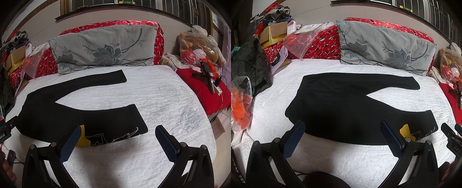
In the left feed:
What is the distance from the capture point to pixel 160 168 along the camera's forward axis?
13.7cm

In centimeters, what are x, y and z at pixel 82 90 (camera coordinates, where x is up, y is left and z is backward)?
(3.2, 13.7, -32.3)

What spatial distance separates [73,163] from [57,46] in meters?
0.546

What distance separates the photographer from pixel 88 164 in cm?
15.6

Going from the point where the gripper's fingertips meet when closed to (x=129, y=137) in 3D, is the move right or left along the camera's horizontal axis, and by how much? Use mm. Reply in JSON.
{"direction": "right", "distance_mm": 26}

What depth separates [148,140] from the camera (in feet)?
0.625

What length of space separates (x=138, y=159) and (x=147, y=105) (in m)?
0.161

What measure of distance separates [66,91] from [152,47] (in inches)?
19.00

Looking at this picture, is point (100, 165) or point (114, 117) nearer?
point (100, 165)

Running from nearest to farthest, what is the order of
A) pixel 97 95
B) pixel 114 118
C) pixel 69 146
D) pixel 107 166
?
pixel 69 146
pixel 107 166
pixel 114 118
pixel 97 95

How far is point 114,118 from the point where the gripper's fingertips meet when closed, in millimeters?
104

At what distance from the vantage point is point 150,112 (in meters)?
0.249

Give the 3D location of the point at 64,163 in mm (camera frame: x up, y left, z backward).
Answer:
(-162, 133, -148)

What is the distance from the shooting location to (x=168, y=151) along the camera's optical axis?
6.8 centimetres

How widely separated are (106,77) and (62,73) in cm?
33.7

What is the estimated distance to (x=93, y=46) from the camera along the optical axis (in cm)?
39.1

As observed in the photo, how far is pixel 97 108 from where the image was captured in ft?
0.872

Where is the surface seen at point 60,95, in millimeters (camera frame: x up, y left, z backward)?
(12, 225, -297)

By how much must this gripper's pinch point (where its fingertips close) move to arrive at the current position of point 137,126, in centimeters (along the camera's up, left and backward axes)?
(-3.1, -4.8, -7.8)

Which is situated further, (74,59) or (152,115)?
(74,59)

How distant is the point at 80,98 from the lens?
0.958 ft

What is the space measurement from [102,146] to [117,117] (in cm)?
8.2

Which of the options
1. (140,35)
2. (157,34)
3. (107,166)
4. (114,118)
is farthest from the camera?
(157,34)

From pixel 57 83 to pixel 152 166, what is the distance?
0.495 meters

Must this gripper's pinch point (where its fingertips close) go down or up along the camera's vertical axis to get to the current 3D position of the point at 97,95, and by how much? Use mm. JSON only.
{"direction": "up", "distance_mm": 46}

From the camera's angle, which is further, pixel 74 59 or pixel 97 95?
pixel 74 59

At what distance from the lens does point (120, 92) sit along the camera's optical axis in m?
0.312
